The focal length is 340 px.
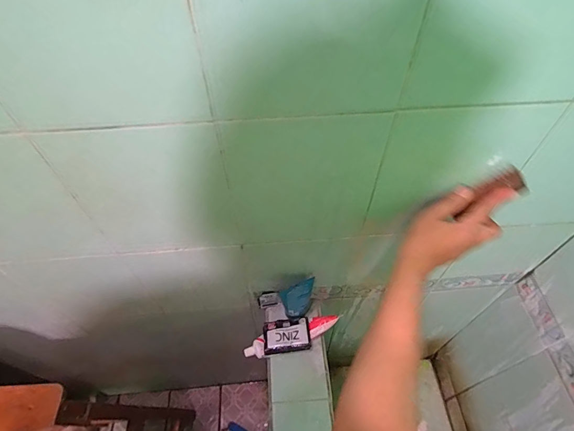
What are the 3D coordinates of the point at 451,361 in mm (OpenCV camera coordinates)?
(551, 491, 1158)

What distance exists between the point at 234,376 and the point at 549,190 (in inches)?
51.37

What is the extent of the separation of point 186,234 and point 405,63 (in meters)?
0.40

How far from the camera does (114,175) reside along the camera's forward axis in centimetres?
43.8

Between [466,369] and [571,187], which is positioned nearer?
[571,187]

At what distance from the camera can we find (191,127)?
382mm

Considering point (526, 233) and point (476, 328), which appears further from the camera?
point (476, 328)

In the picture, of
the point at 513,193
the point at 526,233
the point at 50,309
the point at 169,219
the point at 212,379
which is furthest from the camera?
the point at 212,379

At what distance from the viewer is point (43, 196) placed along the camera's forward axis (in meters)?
0.47

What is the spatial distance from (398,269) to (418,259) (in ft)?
0.09

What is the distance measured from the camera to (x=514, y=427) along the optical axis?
0.84 m

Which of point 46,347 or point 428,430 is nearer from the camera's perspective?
point 46,347

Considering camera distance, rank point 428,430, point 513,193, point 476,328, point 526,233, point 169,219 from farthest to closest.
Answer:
point 428,430 > point 476,328 > point 526,233 > point 169,219 > point 513,193

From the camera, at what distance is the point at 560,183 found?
531mm

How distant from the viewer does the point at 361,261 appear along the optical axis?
65.9 centimetres

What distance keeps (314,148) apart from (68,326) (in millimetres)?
823

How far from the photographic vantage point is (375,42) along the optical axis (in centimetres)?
32.3

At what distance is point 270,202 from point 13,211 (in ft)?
1.19

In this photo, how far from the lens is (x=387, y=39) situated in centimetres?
32.1

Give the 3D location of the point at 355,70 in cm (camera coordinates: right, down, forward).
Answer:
(6.9, -14.5, 34.5)

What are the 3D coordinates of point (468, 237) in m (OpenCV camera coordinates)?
(0.242, 0.029, 0.462)

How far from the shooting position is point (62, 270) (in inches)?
24.43

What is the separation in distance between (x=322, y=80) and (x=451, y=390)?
1218 mm
